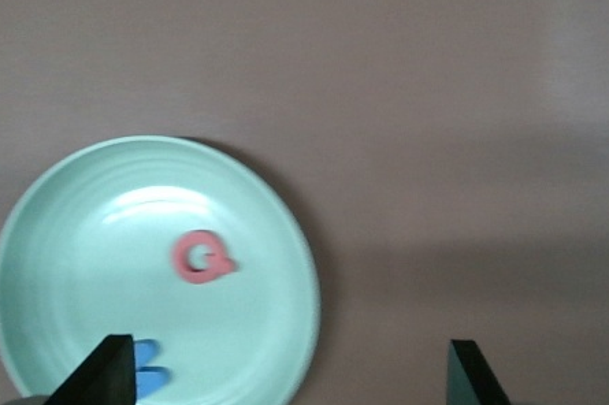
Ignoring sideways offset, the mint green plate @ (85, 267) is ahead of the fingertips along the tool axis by 0.17 m.
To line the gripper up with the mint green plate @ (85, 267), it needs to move 0.14 m left.
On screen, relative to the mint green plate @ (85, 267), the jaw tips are lower.
